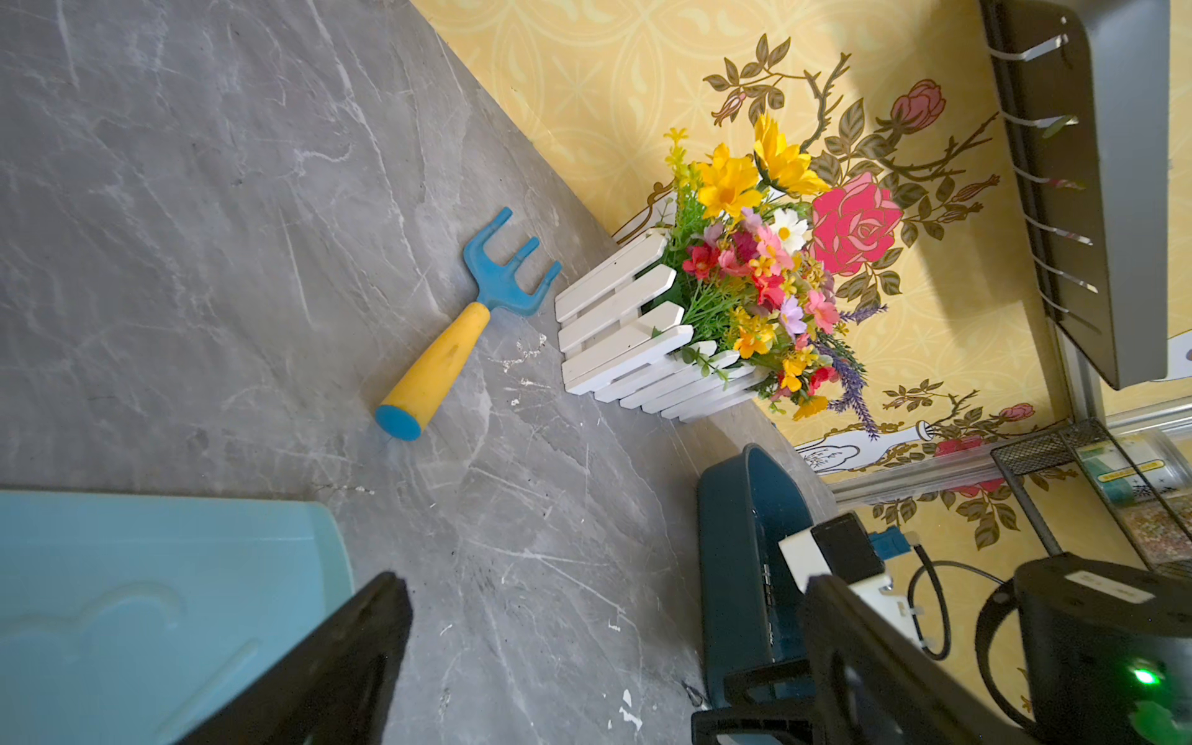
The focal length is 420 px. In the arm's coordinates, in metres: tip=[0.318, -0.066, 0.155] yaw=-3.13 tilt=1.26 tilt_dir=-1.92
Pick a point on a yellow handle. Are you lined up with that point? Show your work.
Yellow handle: pixel (407, 410)
Where the gripper would land, going straight down: (342, 639)
Offset right in the picture ≈ -0.009 m (measured parallel to the ground, though from here the point appears right of the landing spot)
Offset up in the picture ≈ 0.092 m
Picture right, in the arm's axes = (cos(yaw), sin(yaw)) = (cos(-3.13), sin(-3.13)) = (-1.000, -0.012)
Picture up, in the arm's axes = (-sin(yaw), cos(yaw)) = (0.012, -1.000)
Move = offset right × picture right + offset up × picture up = -0.009 × (-1.000, -0.012) + 0.092 × (0.012, -1.000) = (0.010, -0.092) m
New position = tip + move = (0.318, -0.066) + (0.010, -0.092) = (0.328, -0.158) m
Distance to move = √(0.010² + (-0.092)²) = 0.093 m
Lined up (within 0.02 m)? 0.093 ≥ 0.02, so no
